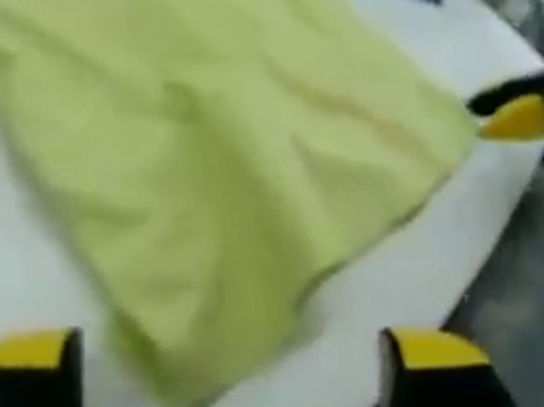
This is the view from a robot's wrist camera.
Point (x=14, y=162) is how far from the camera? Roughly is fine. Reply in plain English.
The image puts point (x=14, y=162) at a depth of 15 centimeters.
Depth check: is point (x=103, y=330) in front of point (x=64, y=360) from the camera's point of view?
no
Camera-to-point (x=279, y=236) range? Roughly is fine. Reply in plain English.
Relative to the camera, point (x=279, y=236) sits at a depth of 15 centimeters.
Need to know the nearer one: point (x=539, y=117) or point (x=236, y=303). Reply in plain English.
The nearer to the camera, of point (x=539, y=117) and point (x=236, y=303), is point (x=236, y=303).
